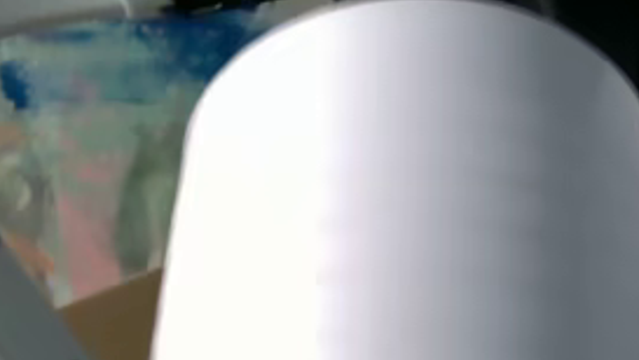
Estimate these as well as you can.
* **lens-to-surface at column 324, row 319 distance:** 7.9cm.
* **the surface at column 551, row 139 → the surface at column 324, row 319 length:** 3.5cm.
* **camera-to-surface at column 551, row 139 distance:** 9.0cm.
* **Euclidean the surface at column 22, row 153–the surface at column 125, row 120:** 14.7cm.
* **estimated depth of the surface at column 40, row 82:** 105.7cm.
* **closer to viewer the surface at column 22, row 153 vs the surface at column 553, row 237:** The surface at column 553, row 237.
